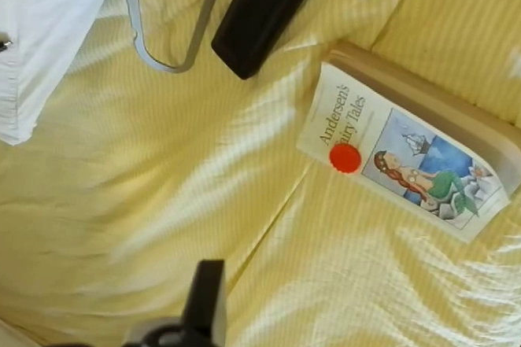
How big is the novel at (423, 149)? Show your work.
True size ≈ 19.4 cm
Edges: (316, 92), (510, 195)
Size in the image = √((510 - 316)² + (195 - 92)²) = 220 px
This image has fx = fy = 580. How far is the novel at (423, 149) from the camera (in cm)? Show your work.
Depth = focal length × true size / size in the image = 580 × 19.4 / 220 = 51.1 cm
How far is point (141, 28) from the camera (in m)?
0.576
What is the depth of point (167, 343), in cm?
11.3
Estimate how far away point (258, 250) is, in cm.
74.4
